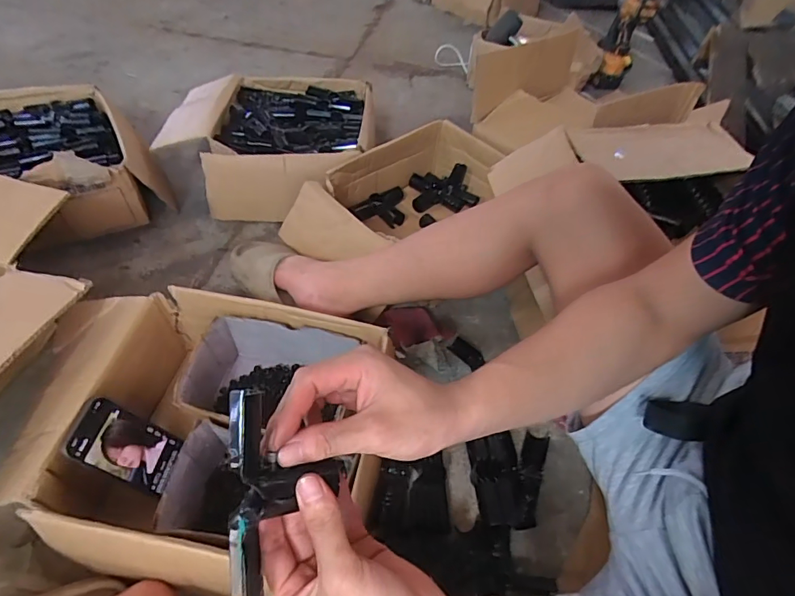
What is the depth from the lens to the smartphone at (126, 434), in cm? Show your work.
Edge pixels: (76, 421), (174, 463)
Real size across the view ≈ 12.3 cm
Apparent size = √((174 - 76)² + (463 - 421)²) = 107 px
Focal length ≈ 450 px
Depth = focal length · real size / apparent size = 450 · 12.3 / 107 = 51.7 cm
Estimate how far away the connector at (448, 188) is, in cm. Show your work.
Edge pixels: (413, 199), (480, 198)
Real size across the view ≈ 14.5 cm
Apparent size = √((480 - 413)² + (199 - 198)²) = 67 px
Depth = focal length · real size / apparent size = 450 · 14.5 / 67 = 97.4 cm
